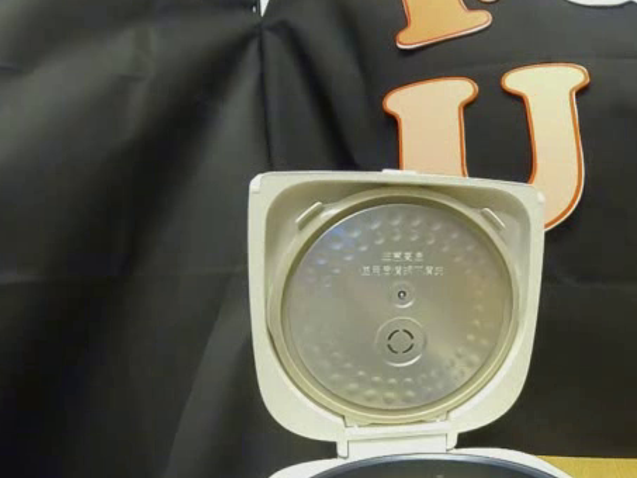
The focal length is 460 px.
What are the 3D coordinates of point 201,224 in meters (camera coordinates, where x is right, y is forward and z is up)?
(-0.213, 0.807, 0.037)

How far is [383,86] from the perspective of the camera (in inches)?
33.26

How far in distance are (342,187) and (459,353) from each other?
0.600 feet

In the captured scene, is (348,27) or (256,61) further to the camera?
(256,61)

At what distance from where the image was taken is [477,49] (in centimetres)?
72.4

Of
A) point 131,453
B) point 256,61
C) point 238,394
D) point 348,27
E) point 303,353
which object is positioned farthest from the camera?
point 256,61

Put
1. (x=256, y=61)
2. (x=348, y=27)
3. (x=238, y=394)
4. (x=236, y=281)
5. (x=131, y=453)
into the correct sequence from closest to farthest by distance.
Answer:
(x=131, y=453) → (x=238, y=394) → (x=236, y=281) → (x=348, y=27) → (x=256, y=61)

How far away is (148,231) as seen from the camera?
28.03 inches

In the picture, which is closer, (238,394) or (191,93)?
(238,394)

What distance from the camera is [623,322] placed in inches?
20.83

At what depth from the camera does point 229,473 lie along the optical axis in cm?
67.5

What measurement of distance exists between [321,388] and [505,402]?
16.4cm

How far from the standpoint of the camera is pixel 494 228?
351mm

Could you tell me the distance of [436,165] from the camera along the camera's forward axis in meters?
0.731

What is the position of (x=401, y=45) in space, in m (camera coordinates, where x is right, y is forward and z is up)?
(0.149, 0.834, 0.457)

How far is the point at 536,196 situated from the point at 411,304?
150 mm

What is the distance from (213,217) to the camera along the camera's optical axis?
83.0 centimetres

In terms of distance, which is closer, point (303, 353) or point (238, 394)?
point (303, 353)

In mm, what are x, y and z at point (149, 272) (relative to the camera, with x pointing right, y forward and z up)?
(-275, 698, -50)

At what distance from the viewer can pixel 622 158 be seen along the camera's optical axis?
1.791 feet

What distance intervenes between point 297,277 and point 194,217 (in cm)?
50.2

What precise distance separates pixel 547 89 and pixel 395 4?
447 millimetres

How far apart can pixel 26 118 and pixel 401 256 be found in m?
0.609
